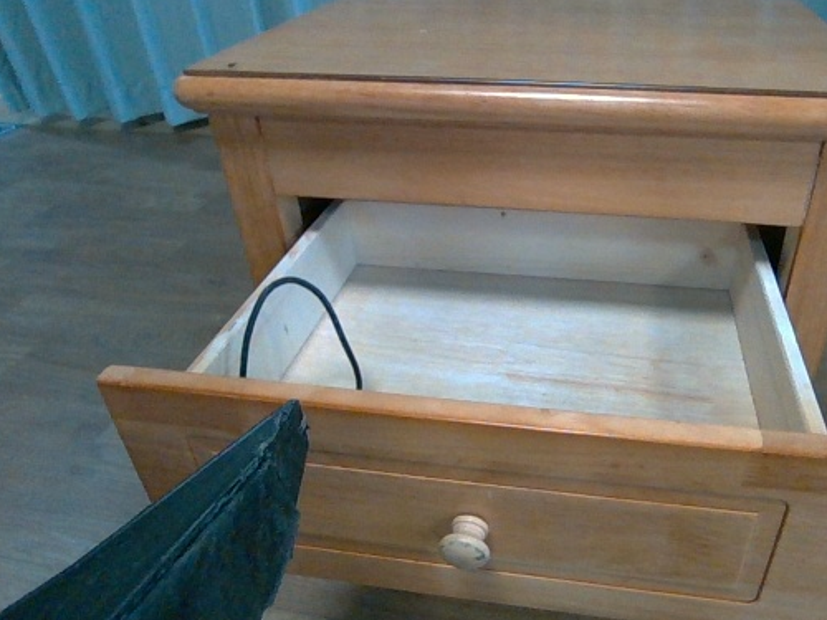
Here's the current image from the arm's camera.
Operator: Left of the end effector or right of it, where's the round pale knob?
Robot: left
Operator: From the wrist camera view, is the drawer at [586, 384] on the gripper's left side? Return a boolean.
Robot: false
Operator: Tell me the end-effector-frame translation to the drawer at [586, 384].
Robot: right 43 millimetres, then down 234 millimetres, then forward 288 millimetres
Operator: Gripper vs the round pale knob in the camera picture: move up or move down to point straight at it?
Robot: down
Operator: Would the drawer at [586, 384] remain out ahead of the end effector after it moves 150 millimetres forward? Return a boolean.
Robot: true
